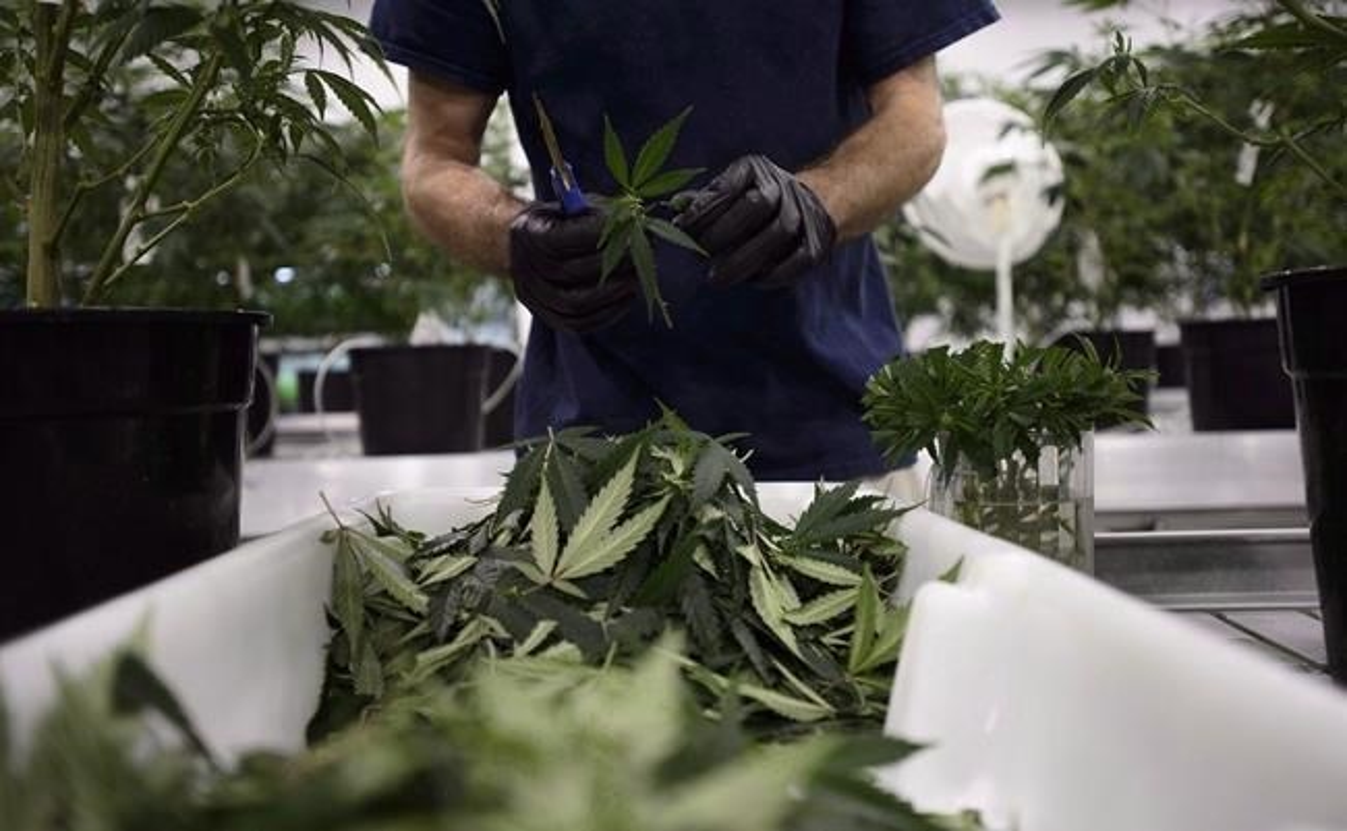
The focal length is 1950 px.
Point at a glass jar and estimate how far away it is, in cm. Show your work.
Pixel: (1026, 500)
Edges: (927, 488), (1093, 510)
Size in the image = √((1093 − 927)² + (510 − 488)²) = 167 px
True size ≈ 11.4 cm
Depth = focal length × true size / size in the image = 1950 × 11.4 / 167 = 133.1 cm
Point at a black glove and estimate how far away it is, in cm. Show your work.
Pixel: (759, 224)
Edges: (686, 208), (832, 243)
Size in the image = √((832 − 686)² + (243 − 208)²) = 150 px
True size ≈ 12.3 cm
Depth = focal length × true size / size in the image = 1950 × 12.3 / 150 = 159.9 cm
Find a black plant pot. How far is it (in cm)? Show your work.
Pixel: (419, 398)
Edges: (357, 398), (485, 396)
Size in the image = √((485 − 357)² + (398 − 396)²) = 128 px
True size ≈ 25.2 cm
Depth = focal length × true size / size in the image = 1950 × 25.2 / 128 = 383.9 cm
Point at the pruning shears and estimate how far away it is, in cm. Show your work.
Pixel: (560, 166)
Edges: (533, 94), (577, 212)
Size in the image = √((577 − 533)² + (212 − 94)²) = 126 px
True size ≈ 9.5 cm
Depth = focal length × true size / size in the image = 1950 × 9.5 / 126 = 147.0 cm
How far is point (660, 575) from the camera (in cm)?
107.8
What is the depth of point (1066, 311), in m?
4.723
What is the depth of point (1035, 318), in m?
4.744
